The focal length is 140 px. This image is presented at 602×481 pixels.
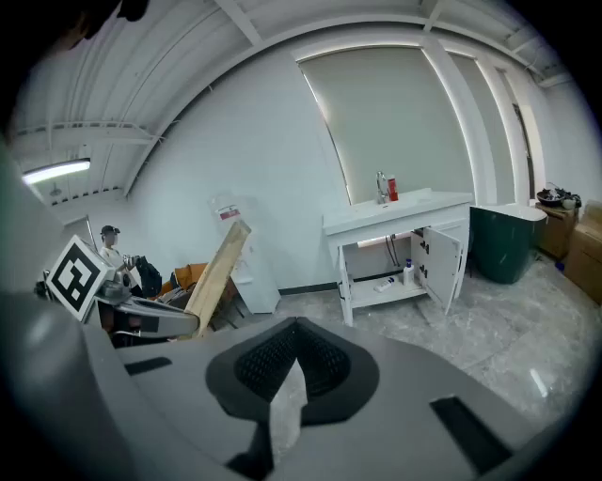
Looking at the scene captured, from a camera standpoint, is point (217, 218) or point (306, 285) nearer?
point (217, 218)

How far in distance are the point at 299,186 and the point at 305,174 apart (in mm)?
123

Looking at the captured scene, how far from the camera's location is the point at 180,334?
12.7cm

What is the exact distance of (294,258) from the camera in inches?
59.97

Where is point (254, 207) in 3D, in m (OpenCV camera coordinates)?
(-0.470, -0.395, 1.399)

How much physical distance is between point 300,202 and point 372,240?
2.583ft

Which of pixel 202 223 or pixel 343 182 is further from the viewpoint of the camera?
pixel 202 223

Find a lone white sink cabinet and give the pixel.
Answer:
[395, 221]

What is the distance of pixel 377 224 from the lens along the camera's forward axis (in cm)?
77.0

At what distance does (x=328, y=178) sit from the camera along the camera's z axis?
3.908 feet

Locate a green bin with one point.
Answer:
[503,243]

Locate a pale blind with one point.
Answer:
(404, 123)

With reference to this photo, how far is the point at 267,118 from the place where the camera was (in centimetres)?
107.5

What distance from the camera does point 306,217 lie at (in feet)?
4.432

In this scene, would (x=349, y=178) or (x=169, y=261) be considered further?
(x=169, y=261)

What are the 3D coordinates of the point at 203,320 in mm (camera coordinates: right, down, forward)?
(-132, 103, 160)

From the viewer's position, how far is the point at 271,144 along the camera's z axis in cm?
116.0

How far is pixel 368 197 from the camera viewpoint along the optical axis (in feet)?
4.116

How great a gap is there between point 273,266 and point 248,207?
70.6cm

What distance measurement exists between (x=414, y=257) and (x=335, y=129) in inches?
52.62
